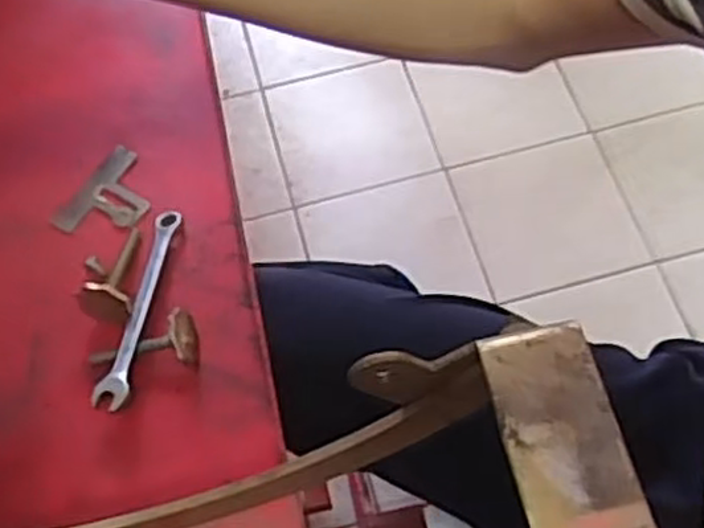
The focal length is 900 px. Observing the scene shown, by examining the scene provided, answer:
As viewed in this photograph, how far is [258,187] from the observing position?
1180 millimetres

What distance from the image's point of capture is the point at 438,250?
115.5 centimetres

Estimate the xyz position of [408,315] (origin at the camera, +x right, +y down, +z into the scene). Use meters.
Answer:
(0.037, 0.034, 0.591)

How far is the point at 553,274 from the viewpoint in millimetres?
1140

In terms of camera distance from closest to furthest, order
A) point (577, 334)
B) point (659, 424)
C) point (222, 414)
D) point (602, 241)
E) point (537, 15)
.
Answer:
point (577, 334) < point (537, 15) < point (222, 414) < point (659, 424) < point (602, 241)

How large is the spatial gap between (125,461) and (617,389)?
314 mm

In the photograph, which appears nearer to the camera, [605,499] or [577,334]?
[605,499]

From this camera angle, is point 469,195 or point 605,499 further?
point 469,195

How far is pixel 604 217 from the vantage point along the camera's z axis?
3.824 ft

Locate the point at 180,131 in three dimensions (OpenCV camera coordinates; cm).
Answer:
(-11.5, -8.9, 60.7)

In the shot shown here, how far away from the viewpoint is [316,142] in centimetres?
119.3

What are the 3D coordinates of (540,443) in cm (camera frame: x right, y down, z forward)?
(4.9, 4.7, 23.6)

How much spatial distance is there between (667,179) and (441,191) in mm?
294

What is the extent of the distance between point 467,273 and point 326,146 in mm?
250

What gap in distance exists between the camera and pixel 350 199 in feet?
3.853

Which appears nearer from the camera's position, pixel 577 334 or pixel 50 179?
pixel 577 334

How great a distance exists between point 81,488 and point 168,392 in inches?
2.79

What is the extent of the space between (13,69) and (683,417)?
1.719ft

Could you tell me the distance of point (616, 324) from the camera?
1.060 metres

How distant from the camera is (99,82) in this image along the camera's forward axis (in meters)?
0.640

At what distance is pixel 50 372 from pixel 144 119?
184 millimetres

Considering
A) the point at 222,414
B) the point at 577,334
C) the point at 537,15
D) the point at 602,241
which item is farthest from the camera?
the point at 602,241

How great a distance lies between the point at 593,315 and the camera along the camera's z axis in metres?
1.068
